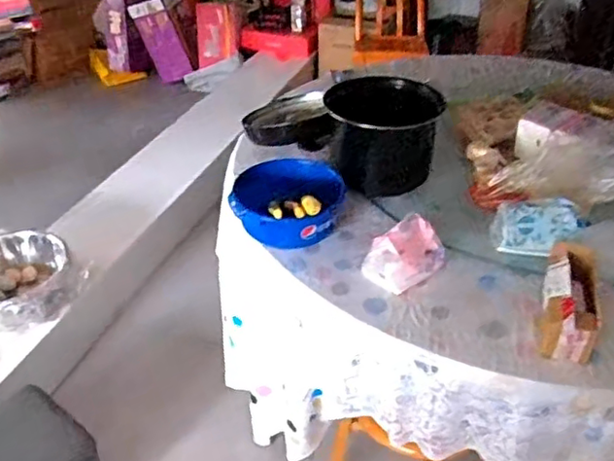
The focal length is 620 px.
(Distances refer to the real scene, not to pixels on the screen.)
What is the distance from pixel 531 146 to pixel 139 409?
111.7cm

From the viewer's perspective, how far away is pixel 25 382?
155.0 centimetres

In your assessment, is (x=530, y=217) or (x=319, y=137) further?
(x=319, y=137)

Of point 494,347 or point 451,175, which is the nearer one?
point 494,347

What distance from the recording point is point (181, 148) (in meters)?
2.786

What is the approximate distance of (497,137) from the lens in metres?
1.293

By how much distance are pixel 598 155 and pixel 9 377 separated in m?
1.408

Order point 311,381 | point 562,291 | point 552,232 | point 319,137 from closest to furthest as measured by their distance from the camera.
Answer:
1. point 562,291
2. point 552,232
3. point 311,381
4. point 319,137

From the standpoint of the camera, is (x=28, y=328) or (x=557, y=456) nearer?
(x=557, y=456)

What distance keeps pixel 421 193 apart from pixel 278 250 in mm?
302

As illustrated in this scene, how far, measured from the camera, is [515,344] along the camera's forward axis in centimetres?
90.7

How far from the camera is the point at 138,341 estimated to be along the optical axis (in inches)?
68.39

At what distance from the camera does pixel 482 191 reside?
1.155 metres

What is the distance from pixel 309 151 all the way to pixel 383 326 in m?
0.517

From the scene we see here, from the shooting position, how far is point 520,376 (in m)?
0.863

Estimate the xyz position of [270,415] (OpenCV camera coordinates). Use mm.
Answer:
(-75, 383, 1290)

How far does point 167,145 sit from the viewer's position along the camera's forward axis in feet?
9.251

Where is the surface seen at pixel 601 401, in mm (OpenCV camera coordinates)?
(401, 232, 833)

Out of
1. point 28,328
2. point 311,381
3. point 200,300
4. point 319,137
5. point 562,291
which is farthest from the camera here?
point 200,300

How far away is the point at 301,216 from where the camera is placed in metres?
1.032

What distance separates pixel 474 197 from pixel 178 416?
923 millimetres

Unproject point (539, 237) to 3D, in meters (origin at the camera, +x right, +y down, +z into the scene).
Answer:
(0.387, 0.012, 1.015)

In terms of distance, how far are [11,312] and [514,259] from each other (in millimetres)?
1208
